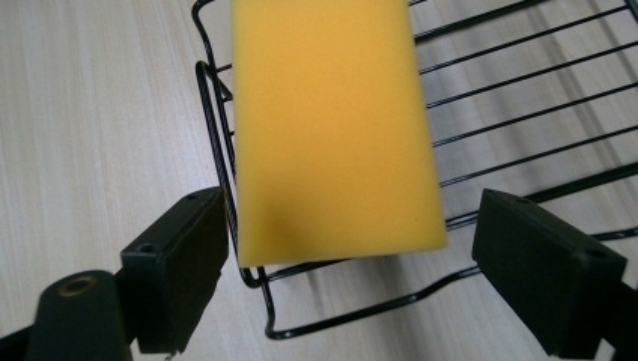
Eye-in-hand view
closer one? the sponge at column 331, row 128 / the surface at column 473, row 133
The sponge at column 331, row 128
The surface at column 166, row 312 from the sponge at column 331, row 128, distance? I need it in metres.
0.068m
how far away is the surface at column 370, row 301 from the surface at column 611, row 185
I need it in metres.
0.132m
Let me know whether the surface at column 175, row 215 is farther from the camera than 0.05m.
Yes
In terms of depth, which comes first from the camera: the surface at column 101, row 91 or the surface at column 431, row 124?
The surface at column 431, row 124
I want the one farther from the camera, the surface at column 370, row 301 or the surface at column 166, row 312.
The surface at column 370, row 301
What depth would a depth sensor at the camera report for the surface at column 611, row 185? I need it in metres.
0.161m
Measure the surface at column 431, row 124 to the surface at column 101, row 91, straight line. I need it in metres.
0.207m
